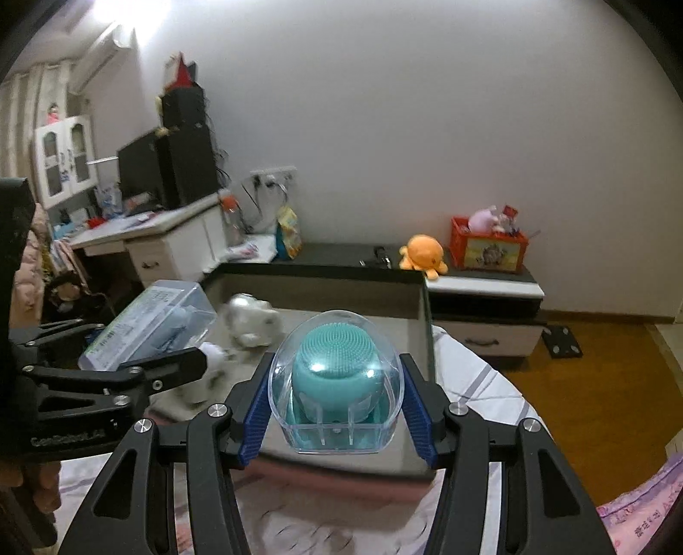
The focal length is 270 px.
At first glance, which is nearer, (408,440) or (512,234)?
(408,440)

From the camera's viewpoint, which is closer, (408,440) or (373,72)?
(408,440)

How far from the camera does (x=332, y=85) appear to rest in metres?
0.934

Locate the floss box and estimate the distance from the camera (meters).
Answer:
(148,325), 0.111 meters

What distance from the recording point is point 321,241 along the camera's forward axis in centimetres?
132.8

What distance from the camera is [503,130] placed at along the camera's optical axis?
0.877m

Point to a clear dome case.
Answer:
(337, 381)

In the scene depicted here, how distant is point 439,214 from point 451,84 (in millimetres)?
620

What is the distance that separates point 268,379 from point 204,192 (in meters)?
1.263

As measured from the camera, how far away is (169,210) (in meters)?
0.997

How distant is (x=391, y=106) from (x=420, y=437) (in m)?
1.187

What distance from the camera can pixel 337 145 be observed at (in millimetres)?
1077

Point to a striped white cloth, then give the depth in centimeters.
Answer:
[474, 377], 21.8 centimeters

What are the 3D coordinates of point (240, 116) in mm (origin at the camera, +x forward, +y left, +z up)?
(1060, 486, 798)

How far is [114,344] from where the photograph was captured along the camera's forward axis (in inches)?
4.08

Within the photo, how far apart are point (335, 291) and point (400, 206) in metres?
0.950

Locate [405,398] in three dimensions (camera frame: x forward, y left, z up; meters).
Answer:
(0.090, -0.024, -0.045)

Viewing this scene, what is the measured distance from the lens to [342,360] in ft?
0.332

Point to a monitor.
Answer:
[140, 167]

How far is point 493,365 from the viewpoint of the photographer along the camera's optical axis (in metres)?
1.027

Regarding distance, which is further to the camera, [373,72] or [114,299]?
[114,299]
